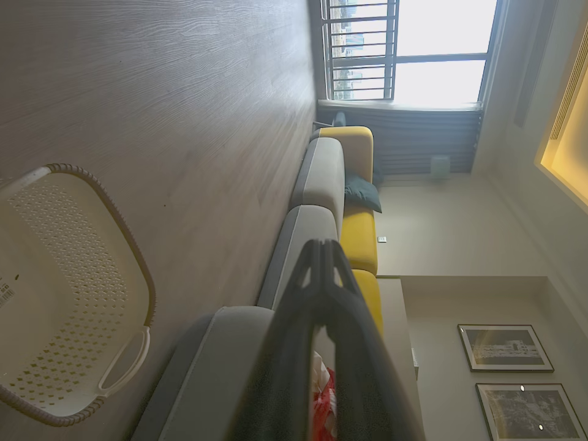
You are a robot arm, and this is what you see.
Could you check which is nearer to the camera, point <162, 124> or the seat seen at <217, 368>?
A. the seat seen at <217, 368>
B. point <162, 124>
A.
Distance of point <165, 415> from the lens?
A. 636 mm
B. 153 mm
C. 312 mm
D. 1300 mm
A.
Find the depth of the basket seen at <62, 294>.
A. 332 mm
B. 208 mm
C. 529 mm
C.
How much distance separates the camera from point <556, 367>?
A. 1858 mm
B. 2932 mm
A.
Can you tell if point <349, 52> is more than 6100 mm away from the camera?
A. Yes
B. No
B.
